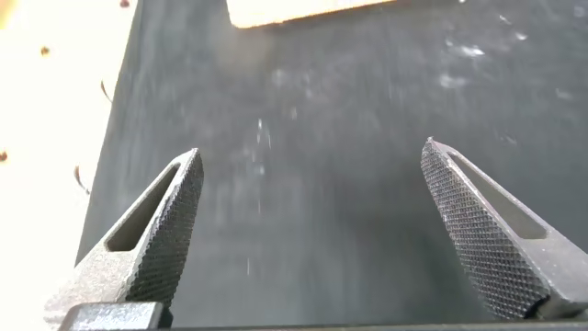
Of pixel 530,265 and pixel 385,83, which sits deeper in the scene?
pixel 385,83
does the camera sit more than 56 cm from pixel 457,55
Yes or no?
no
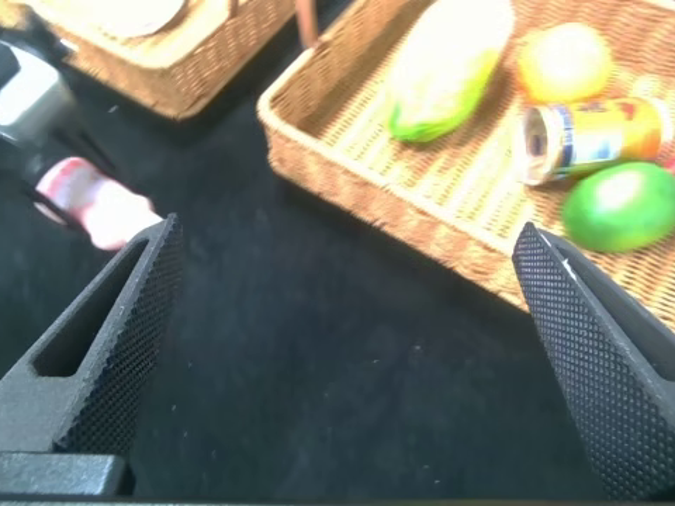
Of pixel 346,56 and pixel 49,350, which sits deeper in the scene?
pixel 346,56
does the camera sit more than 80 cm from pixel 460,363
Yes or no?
no
